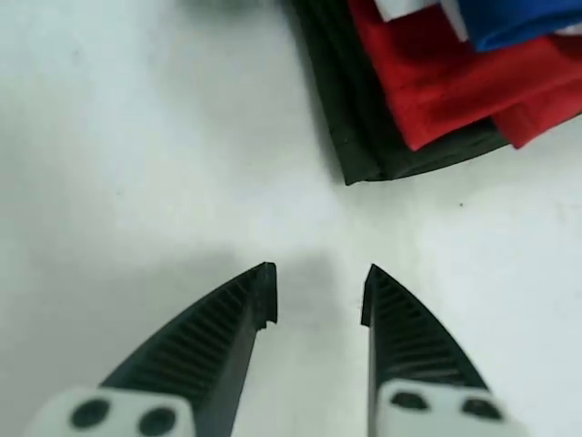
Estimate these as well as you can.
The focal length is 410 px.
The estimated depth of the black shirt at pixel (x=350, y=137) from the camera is 12.6 centimeters.
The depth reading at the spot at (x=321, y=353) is 12.9 centimeters.
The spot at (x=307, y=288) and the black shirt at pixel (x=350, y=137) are 4.9 centimeters apart.
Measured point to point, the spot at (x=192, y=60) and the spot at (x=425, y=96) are 7.7 centimeters apart.
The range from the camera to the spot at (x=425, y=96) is 10.8 centimeters.
